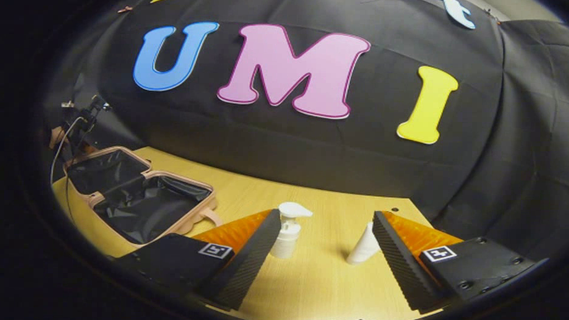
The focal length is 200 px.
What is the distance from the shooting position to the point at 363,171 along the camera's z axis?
571 mm

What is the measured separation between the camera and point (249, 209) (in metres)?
0.483

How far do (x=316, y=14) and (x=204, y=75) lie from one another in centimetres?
37.1

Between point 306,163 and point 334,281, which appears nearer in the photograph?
point 334,281

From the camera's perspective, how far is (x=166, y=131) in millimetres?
590

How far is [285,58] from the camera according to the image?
43.8cm

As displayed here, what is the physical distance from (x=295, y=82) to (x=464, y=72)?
593mm

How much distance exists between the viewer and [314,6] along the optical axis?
366 mm

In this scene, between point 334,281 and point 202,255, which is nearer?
point 202,255

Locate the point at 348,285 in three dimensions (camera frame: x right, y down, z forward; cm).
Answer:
(9.9, 27.2, 27.1)

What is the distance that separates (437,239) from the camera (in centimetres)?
7.4

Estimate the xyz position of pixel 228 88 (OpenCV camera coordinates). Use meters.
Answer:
(-0.168, -0.219, 0.488)

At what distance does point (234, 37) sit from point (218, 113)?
255mm

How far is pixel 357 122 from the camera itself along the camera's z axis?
1.622 ft

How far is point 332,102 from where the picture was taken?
0.476 m

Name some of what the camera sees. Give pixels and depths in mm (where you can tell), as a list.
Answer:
- pump bottle (287, 229): 294 mm
- suitcase (137, 200)

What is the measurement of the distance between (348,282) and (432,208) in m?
0.637

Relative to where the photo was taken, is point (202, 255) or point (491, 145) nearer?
point (202, 255)
